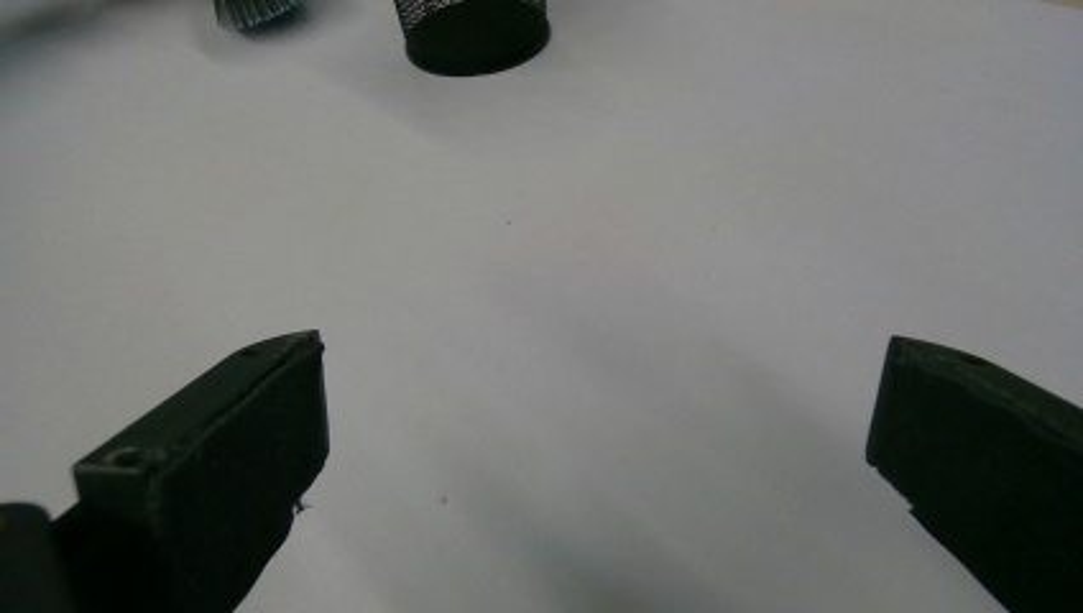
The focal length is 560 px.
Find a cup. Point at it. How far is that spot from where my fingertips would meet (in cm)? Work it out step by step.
Where the fingertips would meet: at (584, 338), depth ≈ 11.2 cm
Cup: at (471, 34), depth ≈ 29.0 cm
Ahead = object depth − fingertip depth = 29.0 − 11.2 = 17.8 cm
Right of the fingertips ≈ -4.5 cm
Down from the fingertips ≈ -14.9 cm
Total distance = √(ahead² + right² + down²) = √(17.8² + (-4.5)² + (-14.9)²) = 23.6 cm
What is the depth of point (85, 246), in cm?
24.0
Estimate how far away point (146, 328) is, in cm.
20.6
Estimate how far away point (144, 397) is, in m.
0.186
